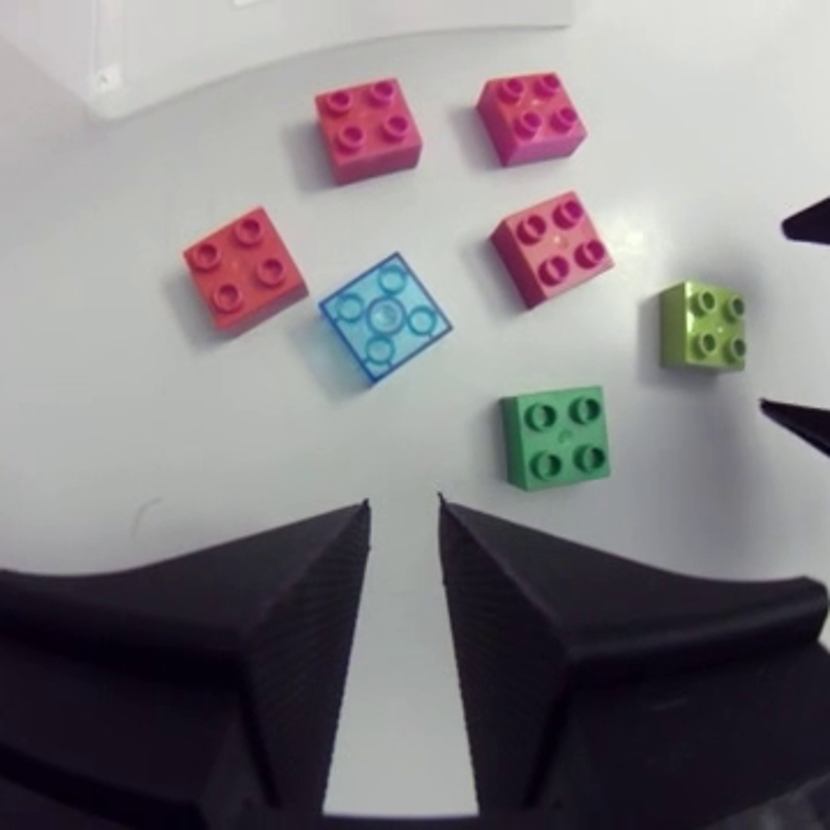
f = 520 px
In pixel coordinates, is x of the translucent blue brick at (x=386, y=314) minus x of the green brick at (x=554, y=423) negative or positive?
negative
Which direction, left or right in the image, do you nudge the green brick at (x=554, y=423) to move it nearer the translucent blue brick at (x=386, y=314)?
left
